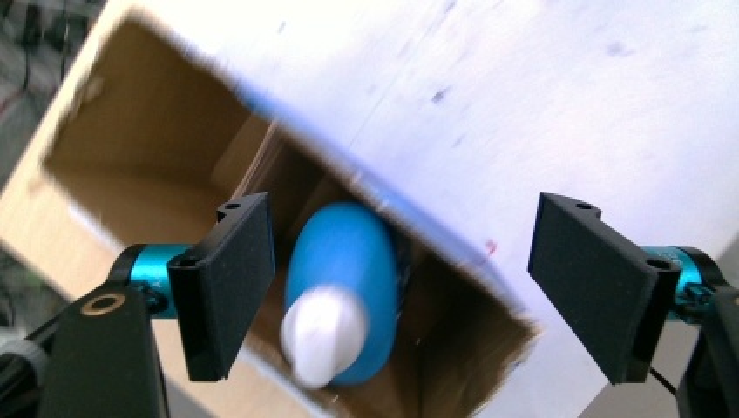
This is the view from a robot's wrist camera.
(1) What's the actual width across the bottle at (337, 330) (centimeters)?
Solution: Close to 5.1 centimetres.
